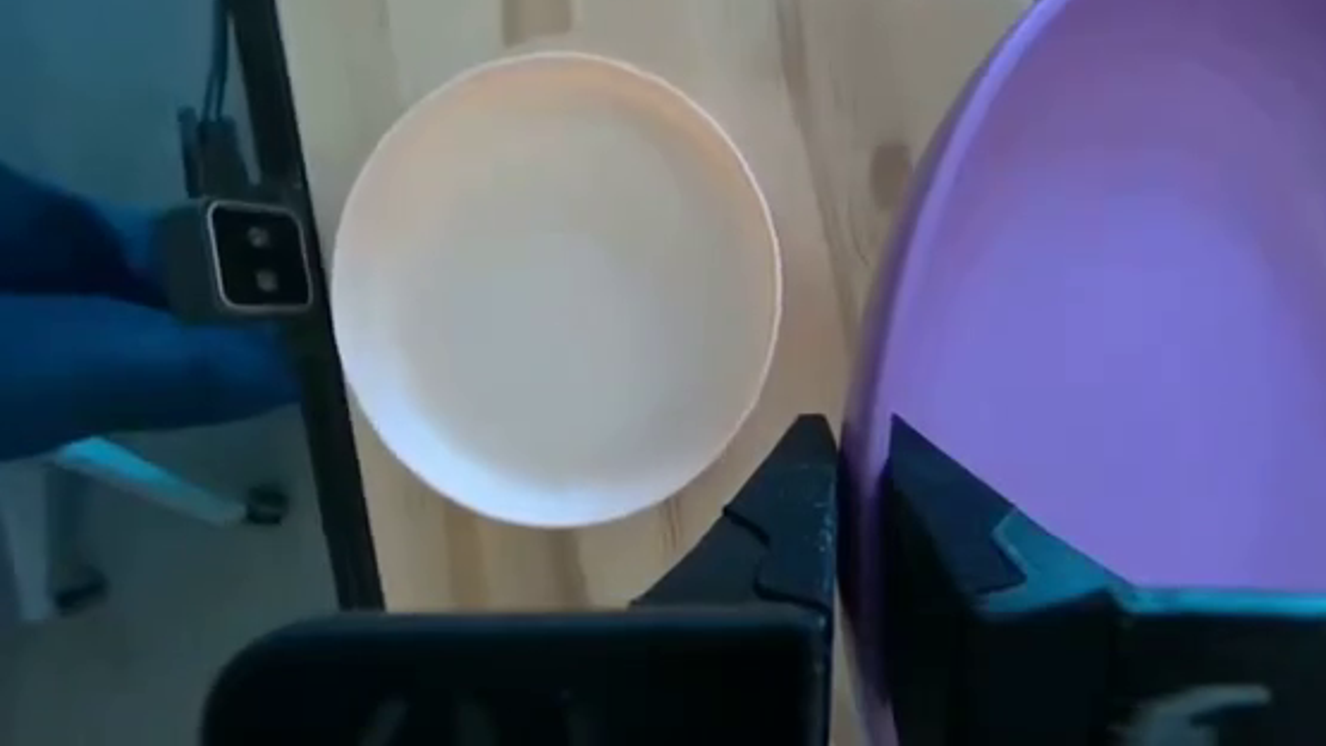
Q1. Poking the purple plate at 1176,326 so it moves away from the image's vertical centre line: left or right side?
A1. left

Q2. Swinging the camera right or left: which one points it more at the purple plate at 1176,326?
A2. right

